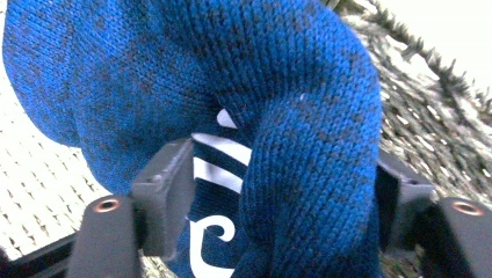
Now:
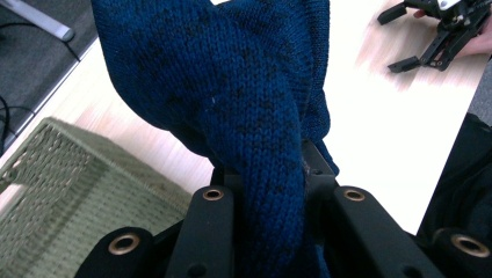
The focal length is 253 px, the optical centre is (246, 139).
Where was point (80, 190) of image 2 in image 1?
out of view
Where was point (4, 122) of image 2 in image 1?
out of view
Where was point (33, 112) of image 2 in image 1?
out of view
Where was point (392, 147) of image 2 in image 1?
out of view
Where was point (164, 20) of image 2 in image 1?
moved
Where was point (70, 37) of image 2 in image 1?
out of view
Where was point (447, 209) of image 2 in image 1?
out of view
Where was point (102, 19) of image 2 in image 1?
moved
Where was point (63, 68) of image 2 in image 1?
out of view
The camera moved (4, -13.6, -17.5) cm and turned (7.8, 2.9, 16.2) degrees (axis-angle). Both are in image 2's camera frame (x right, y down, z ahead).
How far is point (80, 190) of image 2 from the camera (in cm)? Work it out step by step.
Match in image 1: out of view, so can't triangulate
Estimated depth ≈ 37.8 cm
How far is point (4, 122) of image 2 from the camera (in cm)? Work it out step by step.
Match in image 1: out of view, so can't triangulate
Estimated depth ≈ 116.2 cm
